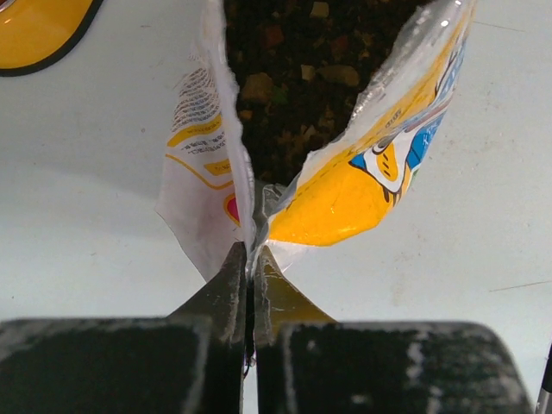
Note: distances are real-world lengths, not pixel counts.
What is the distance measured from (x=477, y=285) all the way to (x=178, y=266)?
0.313 metres

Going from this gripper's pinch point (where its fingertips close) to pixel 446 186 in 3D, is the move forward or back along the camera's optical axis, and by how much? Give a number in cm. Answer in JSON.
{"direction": "forward", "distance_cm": 23.3}

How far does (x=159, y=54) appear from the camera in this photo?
0.374 meters

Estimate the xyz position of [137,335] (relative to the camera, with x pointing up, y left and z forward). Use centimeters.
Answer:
(-1.2, 1.3, 3.3)

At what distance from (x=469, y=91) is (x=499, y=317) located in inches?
9.17

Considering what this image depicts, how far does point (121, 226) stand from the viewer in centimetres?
39.0

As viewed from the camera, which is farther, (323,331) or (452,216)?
(452,216)

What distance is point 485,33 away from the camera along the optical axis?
0.368 metres

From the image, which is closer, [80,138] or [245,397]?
[245,397]

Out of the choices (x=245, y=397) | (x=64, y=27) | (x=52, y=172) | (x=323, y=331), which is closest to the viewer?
(x=323, y=331)

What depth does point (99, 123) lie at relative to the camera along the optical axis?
381mm

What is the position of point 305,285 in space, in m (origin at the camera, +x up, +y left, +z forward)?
(-0.083, -0.031, 0.393)

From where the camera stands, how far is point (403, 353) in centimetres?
3.3

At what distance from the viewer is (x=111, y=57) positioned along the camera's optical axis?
375 mm

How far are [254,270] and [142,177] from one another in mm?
309

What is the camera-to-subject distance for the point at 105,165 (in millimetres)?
385

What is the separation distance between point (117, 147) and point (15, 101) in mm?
123

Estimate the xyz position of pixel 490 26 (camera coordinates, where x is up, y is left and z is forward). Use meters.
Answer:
(0.175, -0.207, 0.368)

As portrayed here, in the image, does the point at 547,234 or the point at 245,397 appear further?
the point at 547,234

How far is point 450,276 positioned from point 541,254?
9.2 centimetres

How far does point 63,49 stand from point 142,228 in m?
0.203

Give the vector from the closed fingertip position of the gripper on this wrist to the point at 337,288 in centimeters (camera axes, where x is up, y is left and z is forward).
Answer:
(-6.8, -7.4, 24.4)

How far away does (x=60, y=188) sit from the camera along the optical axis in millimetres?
388

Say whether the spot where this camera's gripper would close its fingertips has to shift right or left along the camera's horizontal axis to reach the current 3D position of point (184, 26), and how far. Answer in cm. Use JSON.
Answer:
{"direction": "left", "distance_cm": 8.4}

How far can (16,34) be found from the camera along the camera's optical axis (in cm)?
34.5

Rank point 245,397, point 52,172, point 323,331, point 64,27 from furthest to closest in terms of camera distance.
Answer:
point 52,172, point 64,27, point 245,397, point 323,331

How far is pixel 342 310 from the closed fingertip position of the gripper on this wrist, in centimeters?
27.4
